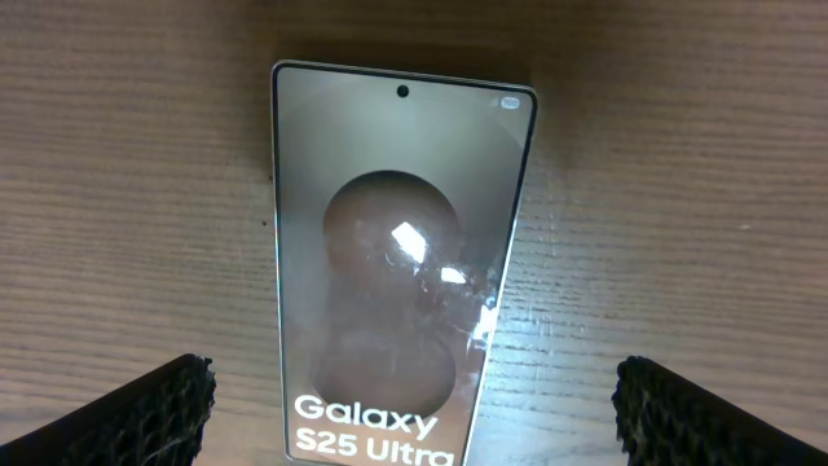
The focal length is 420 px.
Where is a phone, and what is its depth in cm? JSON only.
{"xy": [401, 144], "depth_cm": 12.4}
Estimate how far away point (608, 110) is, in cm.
12.6
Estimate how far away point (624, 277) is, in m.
0.147
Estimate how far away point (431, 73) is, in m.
0.124
